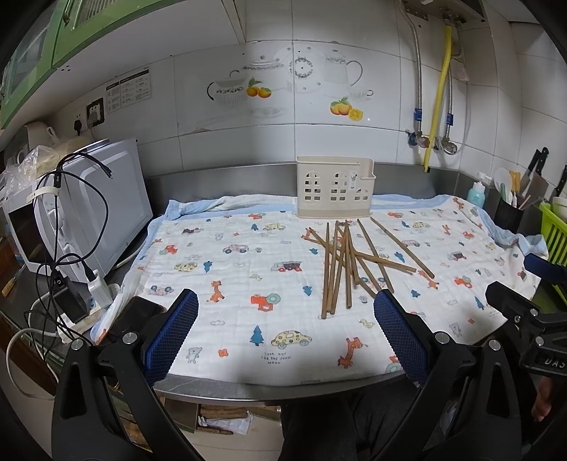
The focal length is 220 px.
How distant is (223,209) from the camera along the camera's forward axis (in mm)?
589

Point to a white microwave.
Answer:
[92, 209]

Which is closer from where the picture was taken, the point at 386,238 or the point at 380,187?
the point at 386,238

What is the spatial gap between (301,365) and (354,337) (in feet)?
0.268

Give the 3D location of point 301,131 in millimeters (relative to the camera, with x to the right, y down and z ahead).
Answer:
(42, -273, 561)

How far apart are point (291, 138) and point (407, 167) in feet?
1.257

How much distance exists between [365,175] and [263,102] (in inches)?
13.18

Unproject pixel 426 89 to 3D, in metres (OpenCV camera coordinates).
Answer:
(0.459, -0.457, 0.489)

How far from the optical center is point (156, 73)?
16.41 inches

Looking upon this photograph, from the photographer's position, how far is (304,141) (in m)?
0.578

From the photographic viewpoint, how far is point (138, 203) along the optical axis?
1.553ft

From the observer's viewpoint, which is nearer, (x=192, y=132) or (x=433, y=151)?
(x=192, y=132)

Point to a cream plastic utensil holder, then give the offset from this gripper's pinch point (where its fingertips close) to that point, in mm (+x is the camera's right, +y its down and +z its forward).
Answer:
(335, 186), offset (116, -136, 368)

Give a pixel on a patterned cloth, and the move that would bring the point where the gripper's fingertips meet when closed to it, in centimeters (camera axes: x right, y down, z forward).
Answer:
(248, 277), offset (-6.4, 4.7, 23.7)

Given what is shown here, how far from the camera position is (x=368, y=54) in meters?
0.444

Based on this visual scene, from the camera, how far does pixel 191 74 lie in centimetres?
44.1

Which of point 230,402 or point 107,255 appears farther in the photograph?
point 107,255

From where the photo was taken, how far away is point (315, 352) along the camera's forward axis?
0.799 ft

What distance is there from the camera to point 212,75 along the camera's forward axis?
0.453 meters

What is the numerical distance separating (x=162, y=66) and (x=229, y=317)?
65.3 cm
